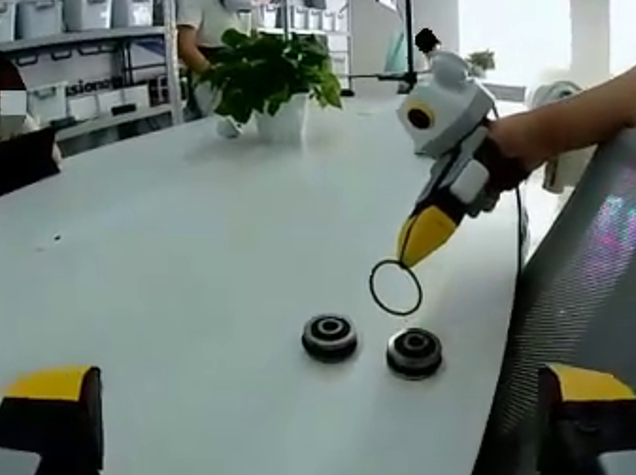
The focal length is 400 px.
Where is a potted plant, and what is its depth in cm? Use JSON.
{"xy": [263, 76], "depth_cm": 93.1}
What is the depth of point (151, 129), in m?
2.902
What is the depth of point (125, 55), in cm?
266.6
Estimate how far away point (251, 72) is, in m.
0.928
